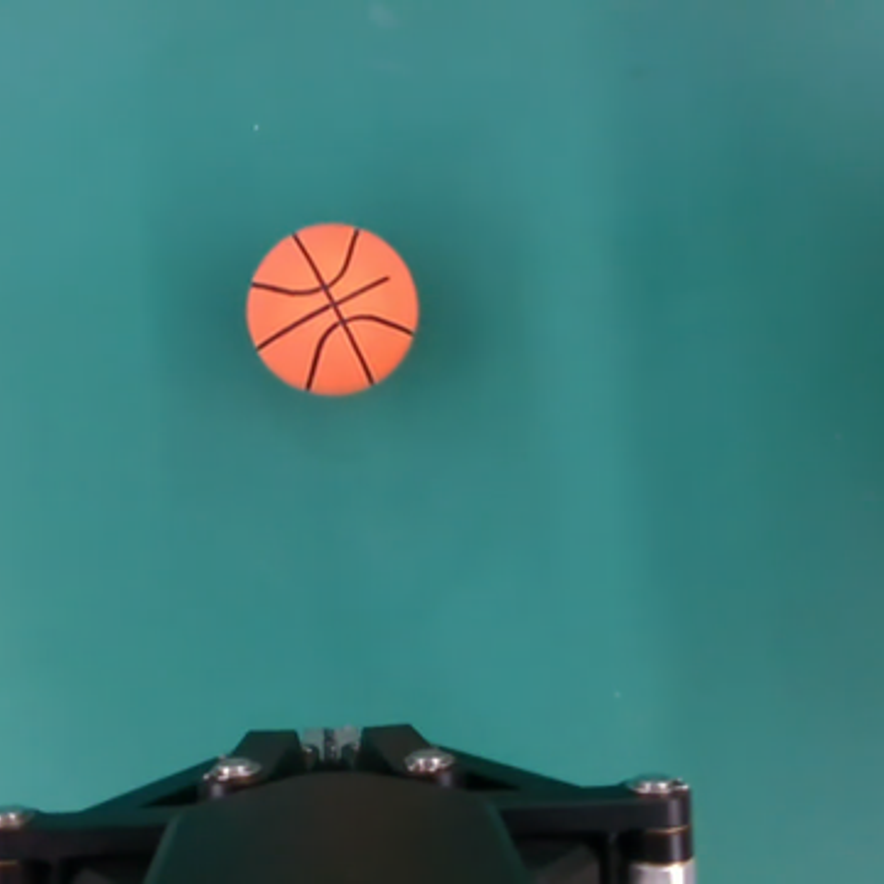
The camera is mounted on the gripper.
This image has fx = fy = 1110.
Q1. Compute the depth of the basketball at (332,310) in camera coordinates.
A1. 37.2 centimeters

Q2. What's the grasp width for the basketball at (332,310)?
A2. 6.0 centimeters

